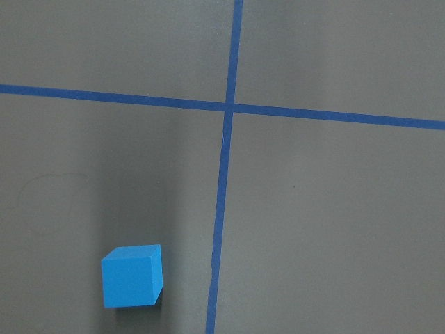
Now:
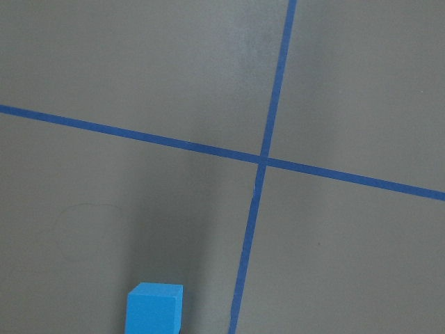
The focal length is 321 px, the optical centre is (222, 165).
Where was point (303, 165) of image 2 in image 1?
[271, 108]
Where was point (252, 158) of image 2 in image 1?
[217, 106]
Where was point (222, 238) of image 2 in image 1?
[194, 193]
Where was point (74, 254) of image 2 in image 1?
[45, 226]
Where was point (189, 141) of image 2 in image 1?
[148, 95]
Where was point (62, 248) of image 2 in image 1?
[31, 222]
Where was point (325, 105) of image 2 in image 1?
[289, 40]
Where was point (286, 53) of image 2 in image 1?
out of view
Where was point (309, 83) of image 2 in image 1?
[271, 17]
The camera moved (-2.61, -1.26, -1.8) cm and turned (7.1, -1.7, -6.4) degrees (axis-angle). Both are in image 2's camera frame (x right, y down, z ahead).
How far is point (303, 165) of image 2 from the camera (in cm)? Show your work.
In image 1: (271, 108)
Lens distortion: small
With the camera's turn undone = (271, 108) rotated by (-7.1, 1.7, 6.4) degrees = (284, 154)
Disparity in x = 284 - 303 = -19 px
Pixels from centre = 284 - 222 = 62 px
Depth = (focal length * move right - pixels from centre * move ahead) / disparity = (321 * (-2.61) - 62 * (-1.8)) / (-19) = (-837.81 - (-111.6)) / (-19) = -726.21 / (-19) = 38.2 cm
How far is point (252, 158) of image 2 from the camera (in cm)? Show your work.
In image 1: (217, 106)
Lens distortion: small
With the camera's turn undone = (217, 106) rotated by (-7.1, 1.7, 6.4) degrees = (231, 147)
Disparity in x = 231 - 252 = -21 px
Pixels from centre = 231 - 222 = 9 px
Depth = (focal length * move right - pixels from centre * move ahead) / disparity = (321 * (-2.61) - 9 * (-1.8)) / (-21) = (-837.81 - (-16.2)) / (-21) = -821.61 / (-21) = 39.1 cm
